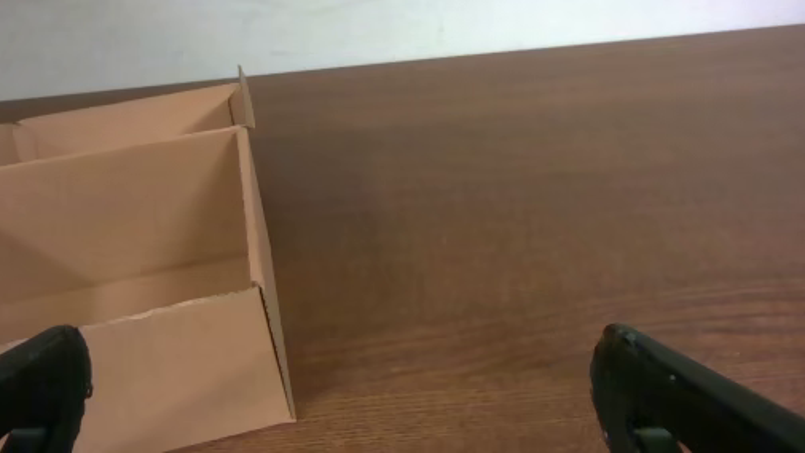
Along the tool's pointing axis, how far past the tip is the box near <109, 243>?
0.210 m

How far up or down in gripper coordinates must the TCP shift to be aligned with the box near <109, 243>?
down: 0.121 m

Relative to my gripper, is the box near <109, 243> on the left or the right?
left

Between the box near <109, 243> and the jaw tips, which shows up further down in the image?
the jaw tips

